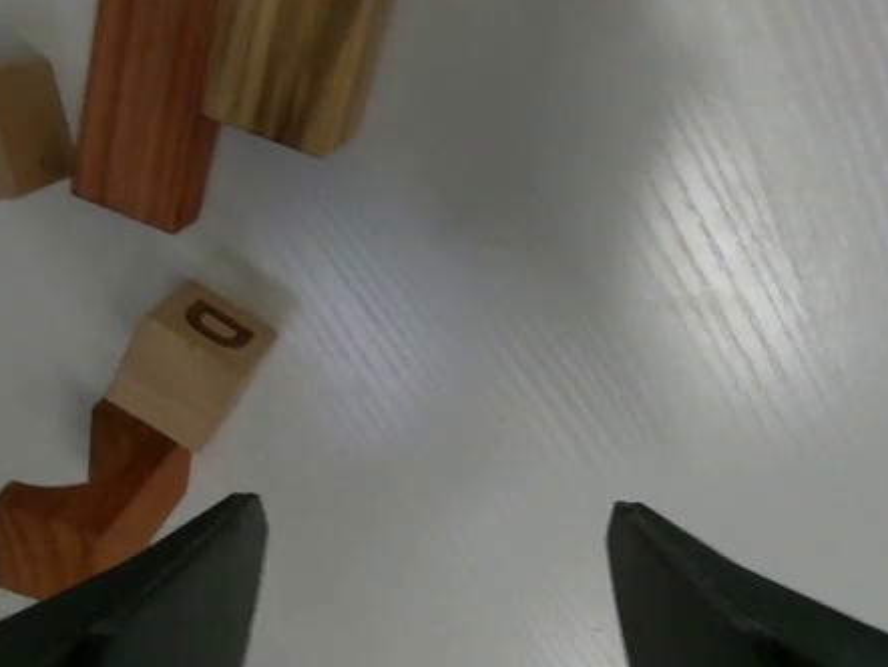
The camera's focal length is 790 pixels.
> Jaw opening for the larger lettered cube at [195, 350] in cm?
3.1
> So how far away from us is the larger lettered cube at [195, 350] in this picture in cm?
20.1
